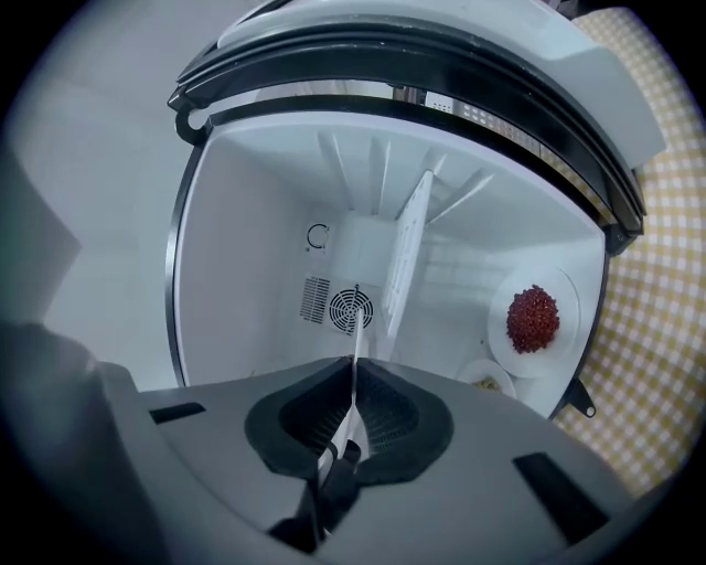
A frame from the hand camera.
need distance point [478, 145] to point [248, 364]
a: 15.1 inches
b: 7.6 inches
a

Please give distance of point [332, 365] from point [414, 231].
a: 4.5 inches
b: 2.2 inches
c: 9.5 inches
a

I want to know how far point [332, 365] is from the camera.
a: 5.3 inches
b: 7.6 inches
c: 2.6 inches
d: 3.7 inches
d

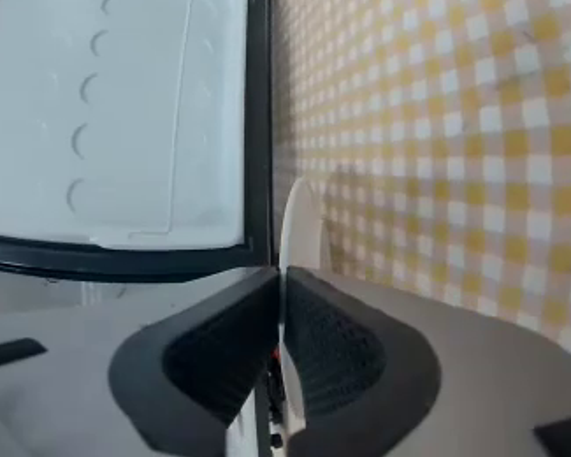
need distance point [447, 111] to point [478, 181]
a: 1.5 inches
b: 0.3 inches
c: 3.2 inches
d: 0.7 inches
a

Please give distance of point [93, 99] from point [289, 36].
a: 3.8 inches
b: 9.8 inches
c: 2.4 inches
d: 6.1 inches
b

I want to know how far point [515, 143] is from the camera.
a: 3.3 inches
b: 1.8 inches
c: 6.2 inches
a

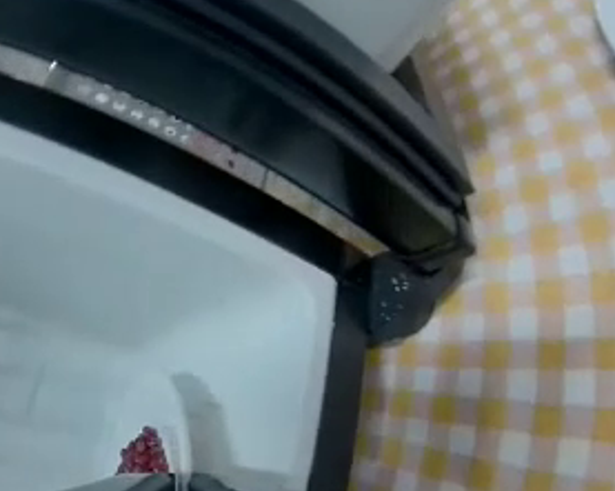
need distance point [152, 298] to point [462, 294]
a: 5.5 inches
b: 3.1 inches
a

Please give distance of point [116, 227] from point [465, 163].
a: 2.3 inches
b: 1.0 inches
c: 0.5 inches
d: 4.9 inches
d

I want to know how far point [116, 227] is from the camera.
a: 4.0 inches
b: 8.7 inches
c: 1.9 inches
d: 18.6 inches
a

